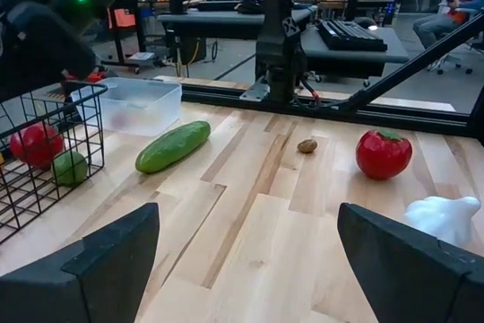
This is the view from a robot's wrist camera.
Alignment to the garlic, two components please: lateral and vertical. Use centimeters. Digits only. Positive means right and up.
(20.0, -8.8)

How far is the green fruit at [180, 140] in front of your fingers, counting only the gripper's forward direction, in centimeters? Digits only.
33.8

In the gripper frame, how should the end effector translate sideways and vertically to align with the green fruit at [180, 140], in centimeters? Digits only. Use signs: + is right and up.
(-7.8, -6.3)

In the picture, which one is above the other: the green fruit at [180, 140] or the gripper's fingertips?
the green fruit at [180, 140]

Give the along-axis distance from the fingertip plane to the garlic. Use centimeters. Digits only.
15.2

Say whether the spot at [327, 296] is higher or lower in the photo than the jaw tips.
lower

